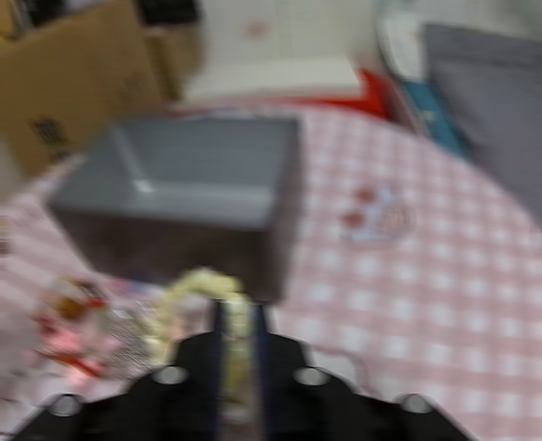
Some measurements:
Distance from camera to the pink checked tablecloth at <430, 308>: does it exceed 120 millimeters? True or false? True
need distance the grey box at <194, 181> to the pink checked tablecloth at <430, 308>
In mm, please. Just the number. 190
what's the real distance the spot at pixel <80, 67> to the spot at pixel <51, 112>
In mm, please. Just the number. 179
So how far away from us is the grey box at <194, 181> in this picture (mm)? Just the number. 259
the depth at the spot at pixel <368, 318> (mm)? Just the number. 176
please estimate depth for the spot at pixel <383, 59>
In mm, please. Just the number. 1161
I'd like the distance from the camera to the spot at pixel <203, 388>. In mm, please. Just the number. 75
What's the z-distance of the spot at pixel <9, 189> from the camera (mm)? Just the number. 851
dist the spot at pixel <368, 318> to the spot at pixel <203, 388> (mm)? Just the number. 123
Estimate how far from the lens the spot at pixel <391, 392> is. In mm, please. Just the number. 146
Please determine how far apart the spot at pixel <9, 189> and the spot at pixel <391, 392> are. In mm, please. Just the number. 1149
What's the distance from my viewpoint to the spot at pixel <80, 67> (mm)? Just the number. 633
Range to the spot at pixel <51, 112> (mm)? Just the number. 724
